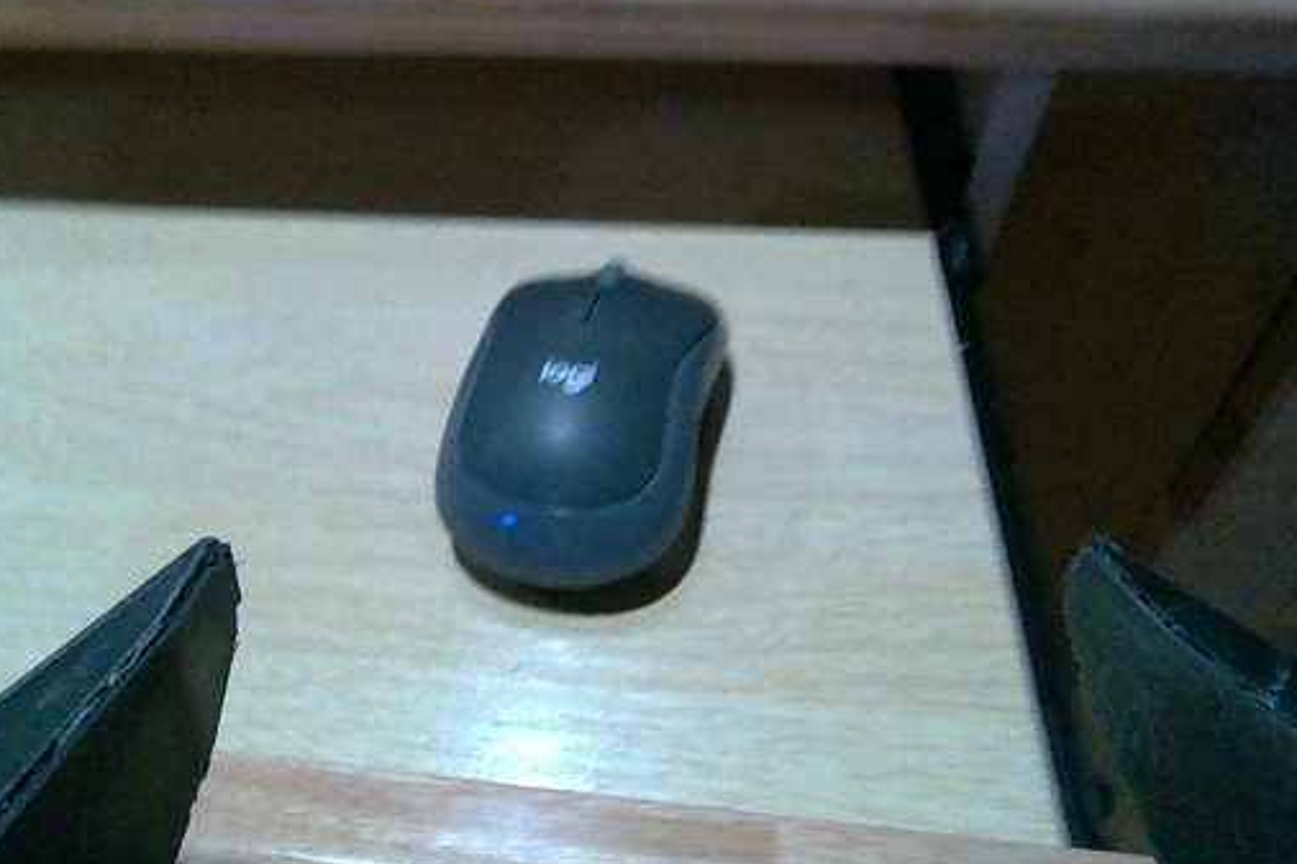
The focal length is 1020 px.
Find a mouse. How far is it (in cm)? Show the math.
Position in the image: (585, 432)
Opposite edges: (456, 390), (700, 468)
Size in the image = sqrt((700 - 456)**2 + (468 - 390)**2) = 256 px
Real size ~ 5.9 cm
Distance = focal length * real size / size in the image = 1020 * 5.9 / 256 = 23.5 cm
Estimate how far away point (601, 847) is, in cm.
16.8
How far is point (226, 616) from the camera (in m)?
0.101
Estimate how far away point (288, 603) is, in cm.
22.9
